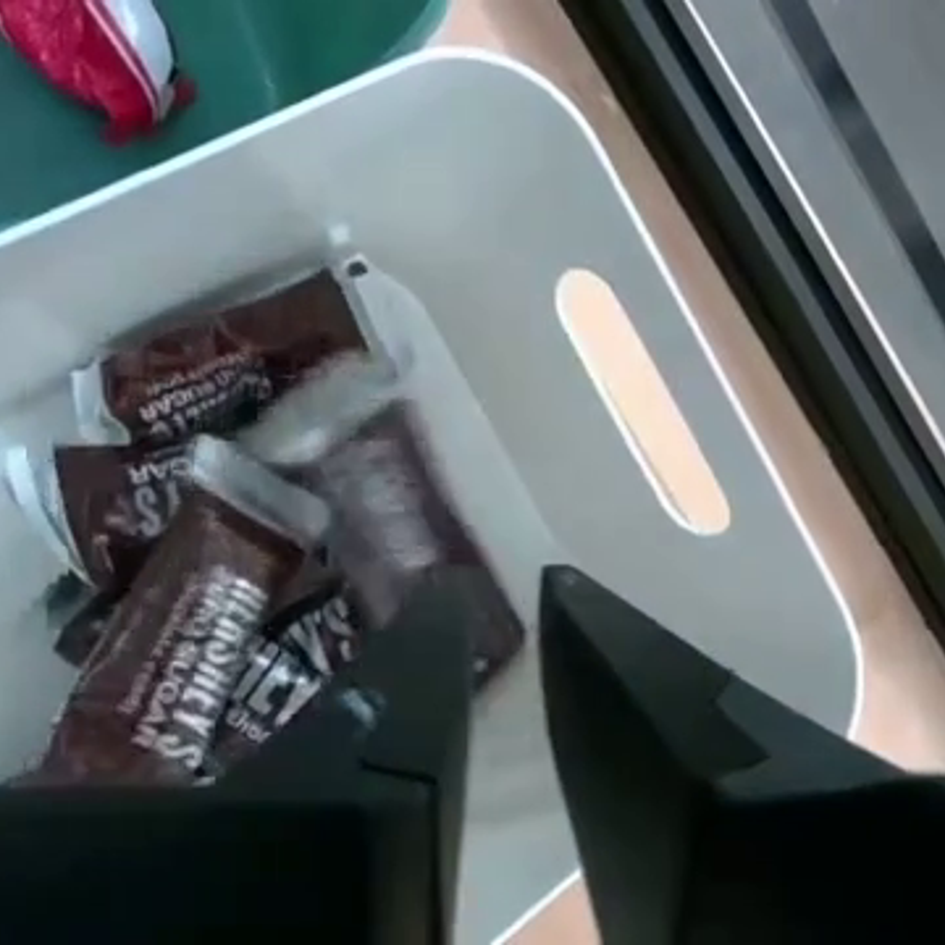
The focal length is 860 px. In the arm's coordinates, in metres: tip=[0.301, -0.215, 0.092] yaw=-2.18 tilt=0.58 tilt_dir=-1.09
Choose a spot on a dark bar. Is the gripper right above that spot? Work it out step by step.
Dark bar: at (392, 500)
Spot straight below the gripper: (367, 605)
Offset right in the image ≈ 0.003 m
Offset up in the image ≈ 0.023 m
Image right, in the arm's axes = (cos(yaw), sin(yaw)) = (cos(-2.18), sin(-2.18)) = (-0.572, -0.820)
Image up, in the arm's axes = (-sin(yaw), cos(yaw)) = (0.820, -0.572)
Move = offset right × image right + offset up × image up = 0.003 × (-0.572, -0.820) + 0.023 × (0.820, -0.572) = (0.017, -0.016) m
Target = tip + move = (0.301, -0.215) + (0.017, -0.016) = (0.318, -0.231) m
Distance to move = √(0.017² + (-0.016)²) = 0.023 m
Lined up (within 0.02 m)? 0.023 ≥ 0.02, so no
